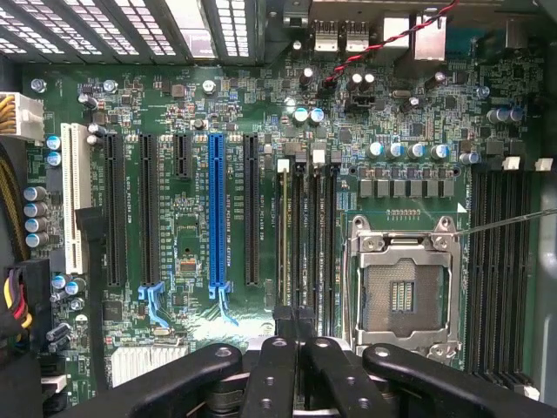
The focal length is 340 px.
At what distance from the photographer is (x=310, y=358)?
0.10 meters

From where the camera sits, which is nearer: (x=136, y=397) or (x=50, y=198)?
(x=136, y=397)

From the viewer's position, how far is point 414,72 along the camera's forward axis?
202mm

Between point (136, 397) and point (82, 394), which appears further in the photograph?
point (82, 394)

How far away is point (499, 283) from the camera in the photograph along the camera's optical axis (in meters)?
0.22

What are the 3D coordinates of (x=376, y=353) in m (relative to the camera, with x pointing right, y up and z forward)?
(0.029, -0.042, 0.102)

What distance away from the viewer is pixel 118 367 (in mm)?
208

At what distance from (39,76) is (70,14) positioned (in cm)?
7.6

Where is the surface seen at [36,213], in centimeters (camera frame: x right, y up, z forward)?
(-14.2, 0.0, 20.0)

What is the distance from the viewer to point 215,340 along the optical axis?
217 mm

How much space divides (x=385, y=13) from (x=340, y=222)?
119 millimetres

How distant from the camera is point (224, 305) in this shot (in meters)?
0.20

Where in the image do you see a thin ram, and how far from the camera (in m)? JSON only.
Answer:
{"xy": [285, 236], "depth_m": 0.214}

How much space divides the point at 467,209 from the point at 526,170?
3.8 cm

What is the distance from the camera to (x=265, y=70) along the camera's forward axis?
0.685 ft

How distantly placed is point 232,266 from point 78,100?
0.433 ft

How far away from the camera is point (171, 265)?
0.21 metres
